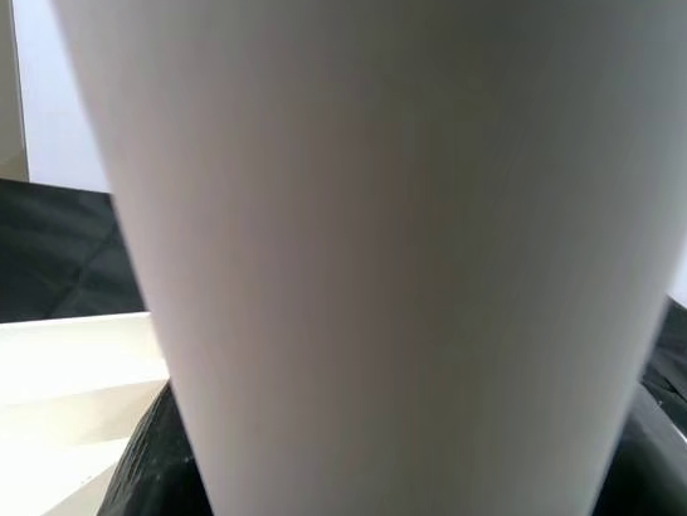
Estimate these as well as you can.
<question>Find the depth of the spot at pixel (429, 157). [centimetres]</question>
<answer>The spot at pixel (429, 157) sits about 4.5 cm away.</answer>
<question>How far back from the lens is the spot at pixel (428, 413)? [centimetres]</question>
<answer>Roughly 5.5 cm.</answer>
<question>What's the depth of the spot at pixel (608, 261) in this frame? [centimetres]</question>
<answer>The camera is 5.1 cm from the spot at pixel (608, 261).</answer>
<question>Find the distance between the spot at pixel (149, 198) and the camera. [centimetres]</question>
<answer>About 5.3 cm from the camera.</answer>
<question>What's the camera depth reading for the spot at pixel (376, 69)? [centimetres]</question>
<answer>I'd estimate 4.2 cm.</answer>
